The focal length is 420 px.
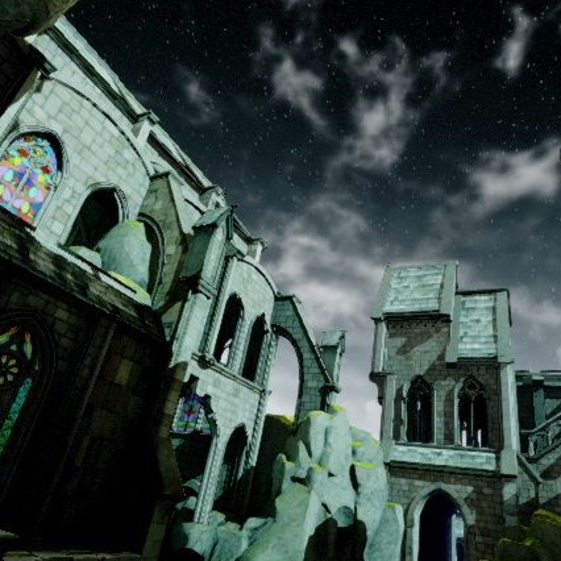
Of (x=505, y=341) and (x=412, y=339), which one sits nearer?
(x=505, y=341)

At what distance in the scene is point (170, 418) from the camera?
42.9 feet

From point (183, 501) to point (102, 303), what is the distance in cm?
1707

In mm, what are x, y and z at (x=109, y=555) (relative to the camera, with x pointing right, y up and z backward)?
(-4012, -6537, -10064)

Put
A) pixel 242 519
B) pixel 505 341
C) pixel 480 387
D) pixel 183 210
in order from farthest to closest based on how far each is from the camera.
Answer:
pixel 480 387 → pixel 505 341 → pixel 242 519 → pixel 183 210

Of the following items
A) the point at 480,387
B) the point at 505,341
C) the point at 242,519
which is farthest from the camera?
the point at 480,387

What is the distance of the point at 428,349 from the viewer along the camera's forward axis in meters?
27.1

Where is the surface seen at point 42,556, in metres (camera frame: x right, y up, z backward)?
(-4.87, -5.71, -8.87)

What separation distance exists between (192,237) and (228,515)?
590 inches

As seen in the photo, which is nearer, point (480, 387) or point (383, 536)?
point (383, 536)

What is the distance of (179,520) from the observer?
71.0ft

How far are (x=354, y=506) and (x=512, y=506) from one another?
320 inches

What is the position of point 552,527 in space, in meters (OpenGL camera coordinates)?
(12.07, -10.97, -17.18)

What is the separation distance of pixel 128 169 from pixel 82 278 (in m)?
7.69

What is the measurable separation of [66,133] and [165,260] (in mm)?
5754

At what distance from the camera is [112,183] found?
58.6 feet

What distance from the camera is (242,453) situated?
77.7 ft

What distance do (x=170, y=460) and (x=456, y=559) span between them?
40750mm

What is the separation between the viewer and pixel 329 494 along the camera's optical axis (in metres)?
19.7

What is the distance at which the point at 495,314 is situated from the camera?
27456 mm

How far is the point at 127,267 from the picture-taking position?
16286 mm

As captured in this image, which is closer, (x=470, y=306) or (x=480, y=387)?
(x=480, y=387)

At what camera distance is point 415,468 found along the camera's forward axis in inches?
908
